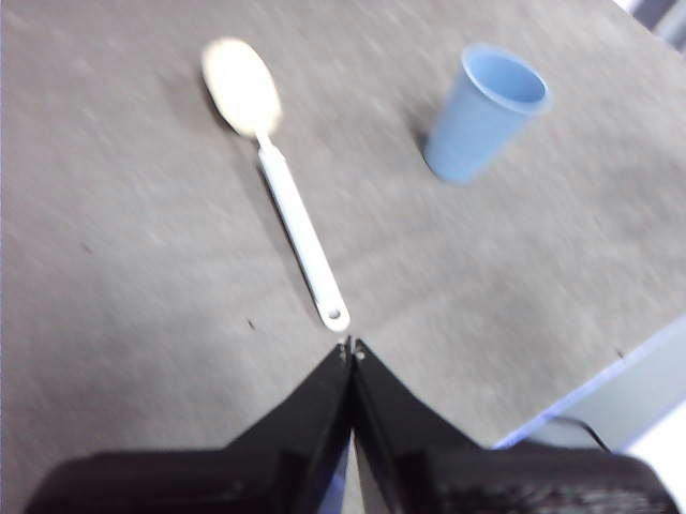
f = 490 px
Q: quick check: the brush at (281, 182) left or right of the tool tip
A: left
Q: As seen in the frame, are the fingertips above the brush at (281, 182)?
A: no
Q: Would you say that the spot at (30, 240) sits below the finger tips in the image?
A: no
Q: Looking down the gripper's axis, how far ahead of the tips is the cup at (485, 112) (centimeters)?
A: 33.4 centimeters
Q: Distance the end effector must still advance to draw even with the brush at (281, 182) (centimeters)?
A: 27.3 centimeters
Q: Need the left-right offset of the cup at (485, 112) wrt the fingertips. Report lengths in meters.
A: right: 0.118 meters
